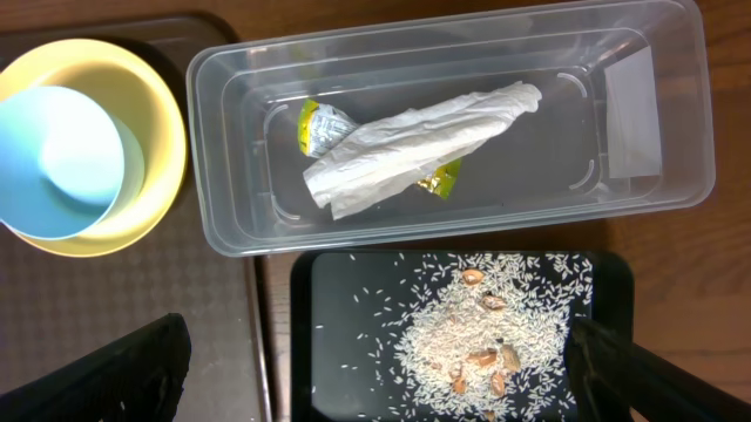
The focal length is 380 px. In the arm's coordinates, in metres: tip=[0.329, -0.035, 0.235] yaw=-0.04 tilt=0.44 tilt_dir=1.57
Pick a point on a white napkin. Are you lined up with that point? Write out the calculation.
White napkin: at (410, 129)
Spot straight below the gripper: (378, 252)
Offset right in the image: about 0.024 m
Offset up in the image: about 0.101 m
Image right, in the arm's axes = (cos(yaw), sin(yaw)) = (cos(-0.04), sin(-0.04)) = (0.999, -0.040)
Image up, in the arm's axes = (-sin(yaw), cos(yaw)) = (0.040, 0.999)
Move = offset right * image right + offset up * image up = 0.024 * (0.999, -0.040) + 0.101 * (0.040, 0.999) = (0.028, 0.100) m
Target = tip + move = (0.329, -0.035) + (0.028, 0.100) = (0.357, 0.065) m
Distance to move = sqrt(0.028^2 + 0.100^2) = 0.104 m
Lined up (within 0.02 m)? 0.104 >= 0.02, so no
